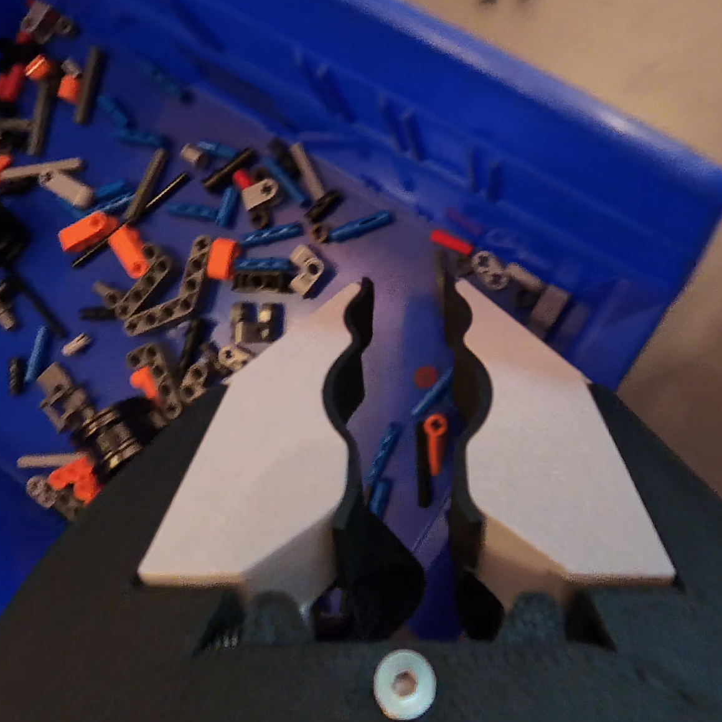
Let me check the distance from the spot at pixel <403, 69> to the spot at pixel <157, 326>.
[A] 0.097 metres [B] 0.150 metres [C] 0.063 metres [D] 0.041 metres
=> [B] 0.150 metres
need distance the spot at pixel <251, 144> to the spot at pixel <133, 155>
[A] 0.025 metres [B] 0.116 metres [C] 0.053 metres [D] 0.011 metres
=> [C] 0.053 metres
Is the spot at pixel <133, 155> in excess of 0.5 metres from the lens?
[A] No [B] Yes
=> [A] No
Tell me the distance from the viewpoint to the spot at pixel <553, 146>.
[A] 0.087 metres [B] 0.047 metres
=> [A] 0.087 metres
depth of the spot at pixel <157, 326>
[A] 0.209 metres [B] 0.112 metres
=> [A] 0.209 metres
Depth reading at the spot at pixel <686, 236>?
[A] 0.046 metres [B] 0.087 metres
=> [B] 0.087 metres
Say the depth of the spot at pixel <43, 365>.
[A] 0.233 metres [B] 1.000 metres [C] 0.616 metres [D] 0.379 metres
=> [A] 0.233 metres
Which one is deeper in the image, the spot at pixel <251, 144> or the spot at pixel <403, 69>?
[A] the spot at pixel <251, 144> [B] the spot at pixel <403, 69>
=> [A] the spot at pixel <251, 144>
